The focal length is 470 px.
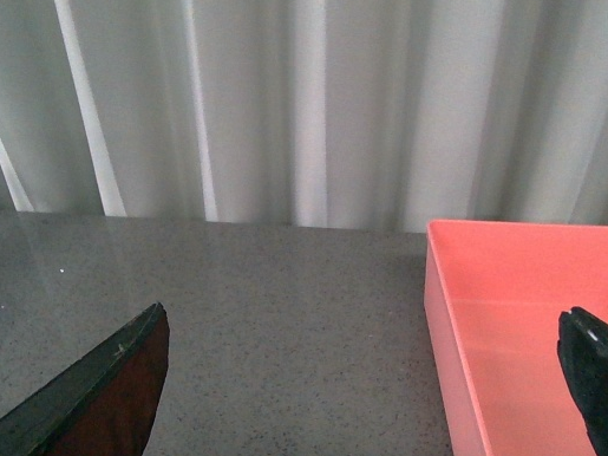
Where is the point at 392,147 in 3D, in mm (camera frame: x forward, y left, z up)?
(658, -125, 114)

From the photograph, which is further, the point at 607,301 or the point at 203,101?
the point at 203,101

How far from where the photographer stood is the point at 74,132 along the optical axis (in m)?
0.71

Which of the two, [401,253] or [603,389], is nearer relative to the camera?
[603,389]

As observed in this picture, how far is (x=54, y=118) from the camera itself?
695mm

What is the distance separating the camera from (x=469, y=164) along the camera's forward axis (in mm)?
623

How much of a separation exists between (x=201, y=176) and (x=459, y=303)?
39.6 cm

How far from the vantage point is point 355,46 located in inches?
22.25

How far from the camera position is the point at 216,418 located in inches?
16.47

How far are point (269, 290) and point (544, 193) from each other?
0.40 metres

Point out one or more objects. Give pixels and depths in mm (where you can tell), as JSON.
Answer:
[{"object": "pink bin", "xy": [529, 229]}, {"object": "straight-edged bin", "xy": [529, 314], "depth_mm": 521}]

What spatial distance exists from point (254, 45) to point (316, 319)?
0.35m

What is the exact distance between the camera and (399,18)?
0.56 m

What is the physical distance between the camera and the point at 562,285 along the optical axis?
1.728 ft

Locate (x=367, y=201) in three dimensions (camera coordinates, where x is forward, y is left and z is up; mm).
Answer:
(696, -95, 40)

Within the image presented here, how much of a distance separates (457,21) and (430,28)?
0.107ft

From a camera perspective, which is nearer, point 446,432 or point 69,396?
point 69,396

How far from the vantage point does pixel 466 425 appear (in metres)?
0.33
